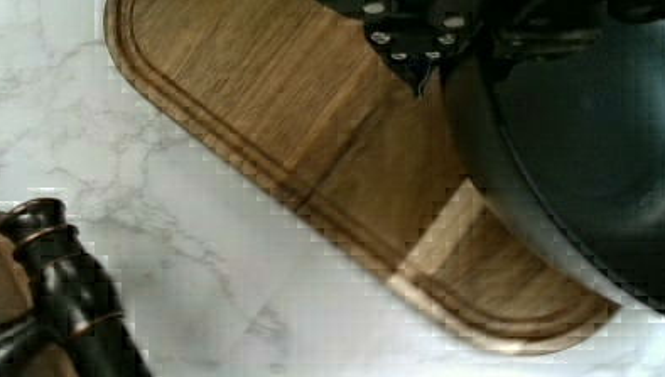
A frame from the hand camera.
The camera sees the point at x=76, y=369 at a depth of 19cm.
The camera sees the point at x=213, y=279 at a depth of 27cm.
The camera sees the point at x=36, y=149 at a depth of 30cm.
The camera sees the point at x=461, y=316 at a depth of 24cm.
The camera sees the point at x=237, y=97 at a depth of 27cm.
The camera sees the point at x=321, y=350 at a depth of 26cm.
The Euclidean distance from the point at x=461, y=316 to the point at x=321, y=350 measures 7cm.
